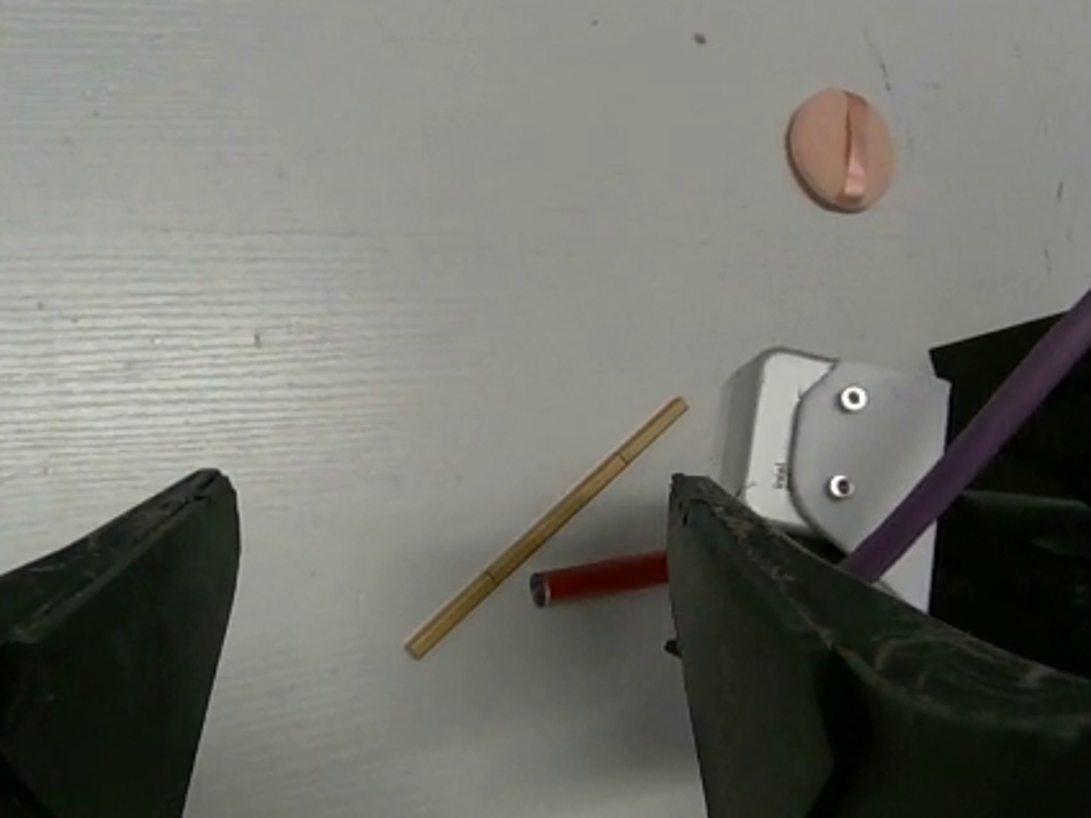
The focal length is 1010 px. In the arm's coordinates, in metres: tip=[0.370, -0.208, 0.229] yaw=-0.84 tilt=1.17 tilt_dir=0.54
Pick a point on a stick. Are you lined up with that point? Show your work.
Stick: pixel (559, 515)
Going straight down, the gripper lands at: (208, 574)
Gap right in the picture ~ 0.131 m
Gap up in the picture ~ 0.025 m
Picture right, in the arm's axes = (cos(yaw), sin(yaw)) = (cos(-0.84), sin(-0.84)) = (0.667, -0.745)
Picture up, in the arm's axes = (-sin(yaw), cos(yaw)) = (0.745, 0.667)
Move = gap right * picture right + gap up * picture up = 0.131 * (0.667, -0.745) + 0.025 * (0.745, 0.667) = (0.106, -0.081) m
New position = tip + move = (0.370, -0.208) + (0.106, -0.081) = (0.476, -0.289) m
Length of the move = sqrt(0.106**2 + (-0.081)**2) = 0.133 m
Lined up (within 0.02 m)? 0.133 >= 0.02, so no
